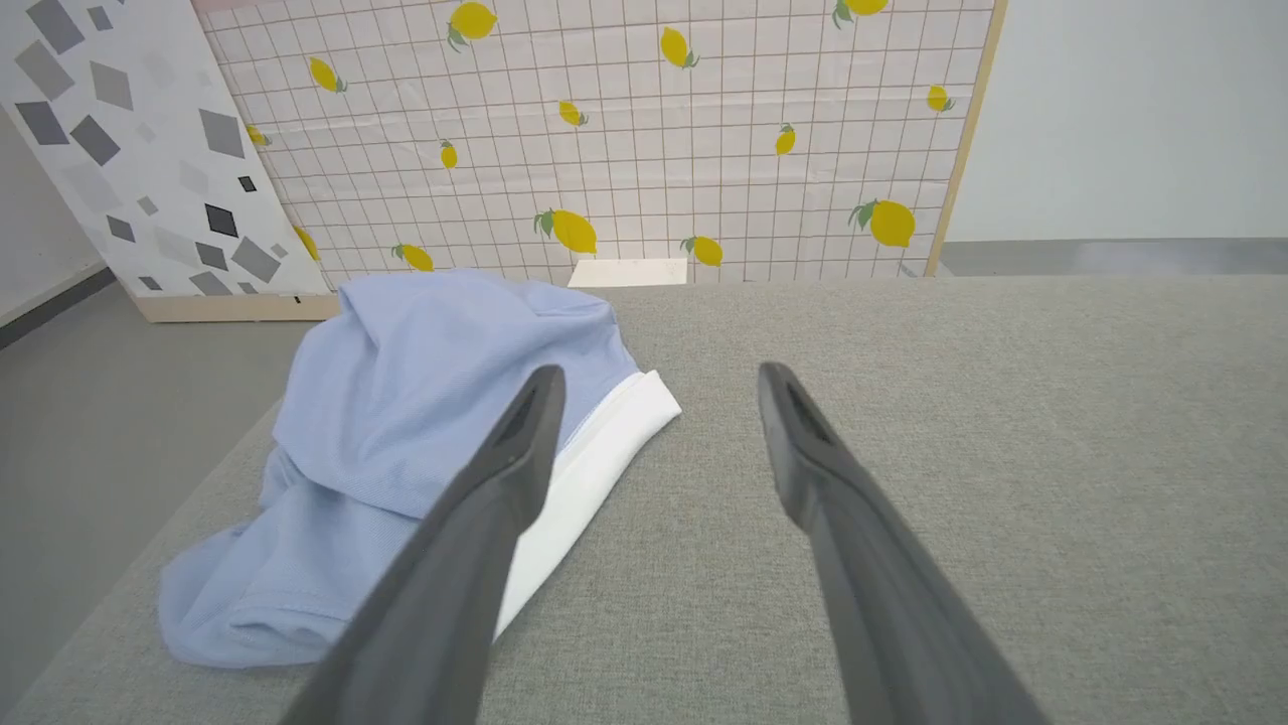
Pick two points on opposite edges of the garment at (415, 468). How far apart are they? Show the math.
Real size ≈ 25.0 cm
Edges: (258, 665), (560, 288)
Size in the image = √((560 − 258)² + (665 − 288)²) = 483 px
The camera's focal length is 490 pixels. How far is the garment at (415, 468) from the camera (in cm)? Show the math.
Distance from the camera = focal length × real size ÷ size in the image = 490 × 25.0 ÷ 483 = 25.4 cm
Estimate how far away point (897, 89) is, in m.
0.758
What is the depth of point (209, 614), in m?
0.186
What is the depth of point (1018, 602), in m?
0.199
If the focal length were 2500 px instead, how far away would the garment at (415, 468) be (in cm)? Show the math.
Distance from the camera = focal length × real size ÷ size in the image = 2500 × 25.0 ÷ 483 = 129.4 cm
